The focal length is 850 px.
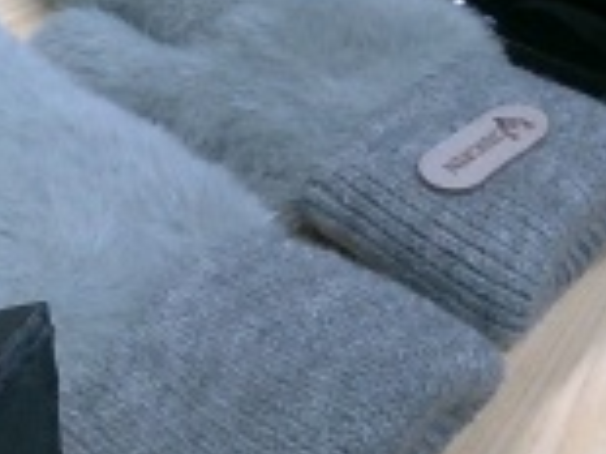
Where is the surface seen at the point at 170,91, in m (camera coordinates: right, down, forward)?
(-0.036, -0.036, 0.232)

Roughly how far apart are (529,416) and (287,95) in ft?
0.33

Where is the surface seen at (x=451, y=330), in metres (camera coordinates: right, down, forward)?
(0.029, 0.021, 0.166)

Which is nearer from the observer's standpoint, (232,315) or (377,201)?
(232,315)

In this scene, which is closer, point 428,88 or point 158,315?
point 158,315

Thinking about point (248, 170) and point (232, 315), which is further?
point (248, 170)

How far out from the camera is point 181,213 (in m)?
0.19

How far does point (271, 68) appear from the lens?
0.23 meters

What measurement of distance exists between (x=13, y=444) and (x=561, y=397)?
0.14 m

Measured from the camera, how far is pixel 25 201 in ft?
0.61

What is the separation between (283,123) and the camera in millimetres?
216

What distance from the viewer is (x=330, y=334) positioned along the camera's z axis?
16.2 centimetres

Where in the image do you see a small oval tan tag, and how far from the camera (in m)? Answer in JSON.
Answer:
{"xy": [482, 146], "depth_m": 0.199}

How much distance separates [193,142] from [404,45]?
6.3 centimetres

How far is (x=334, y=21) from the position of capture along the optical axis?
23.9cm

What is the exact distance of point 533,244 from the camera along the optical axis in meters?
0.18

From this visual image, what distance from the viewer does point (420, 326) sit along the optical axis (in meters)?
0.17

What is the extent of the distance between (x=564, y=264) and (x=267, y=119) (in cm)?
8.1
